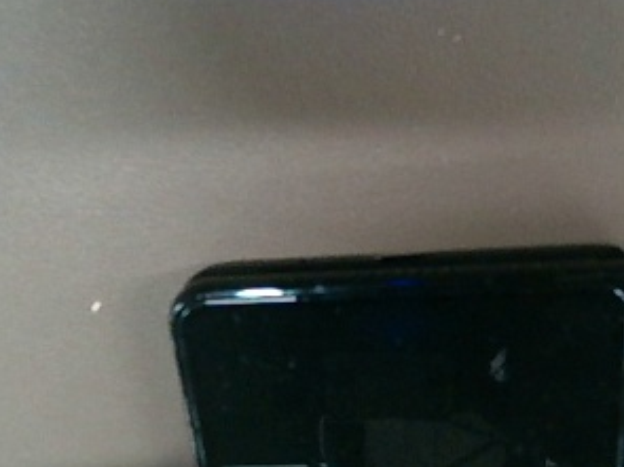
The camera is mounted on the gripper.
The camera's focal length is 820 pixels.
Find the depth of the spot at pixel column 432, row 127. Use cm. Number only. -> 12.0
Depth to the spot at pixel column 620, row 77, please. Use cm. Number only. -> 11.4
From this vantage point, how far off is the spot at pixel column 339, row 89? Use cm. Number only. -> 12.0
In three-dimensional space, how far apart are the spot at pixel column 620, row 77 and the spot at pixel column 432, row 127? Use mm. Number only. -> 28
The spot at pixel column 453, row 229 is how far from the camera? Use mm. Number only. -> 126
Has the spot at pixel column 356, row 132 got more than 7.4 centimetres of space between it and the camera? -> Yep
